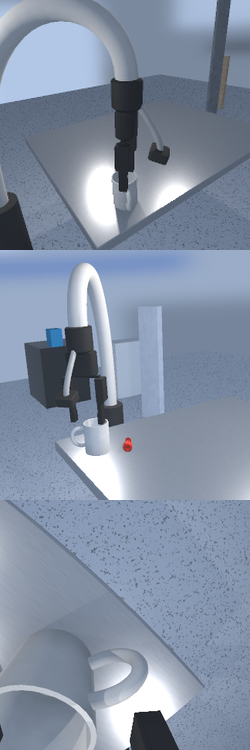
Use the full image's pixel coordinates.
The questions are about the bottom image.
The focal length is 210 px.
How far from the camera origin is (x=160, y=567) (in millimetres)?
937

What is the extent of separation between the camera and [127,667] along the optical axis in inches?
7.08

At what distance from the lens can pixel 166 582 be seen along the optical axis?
3.157ft

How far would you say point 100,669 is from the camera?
176mm

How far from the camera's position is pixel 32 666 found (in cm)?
10.0

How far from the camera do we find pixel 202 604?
1027 millimetres

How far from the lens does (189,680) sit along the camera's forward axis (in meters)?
0.196

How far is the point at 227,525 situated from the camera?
92.9 cm

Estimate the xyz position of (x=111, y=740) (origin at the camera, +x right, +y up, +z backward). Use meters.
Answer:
(-0.011, -0.123, -0.205)

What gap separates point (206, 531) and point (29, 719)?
105.7 centimetres

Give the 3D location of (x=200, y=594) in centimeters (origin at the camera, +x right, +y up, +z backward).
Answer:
(37.8, 14.7, -101.0)

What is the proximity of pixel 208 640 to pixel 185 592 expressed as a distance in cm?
30.2

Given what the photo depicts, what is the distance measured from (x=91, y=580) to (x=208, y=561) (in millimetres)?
967
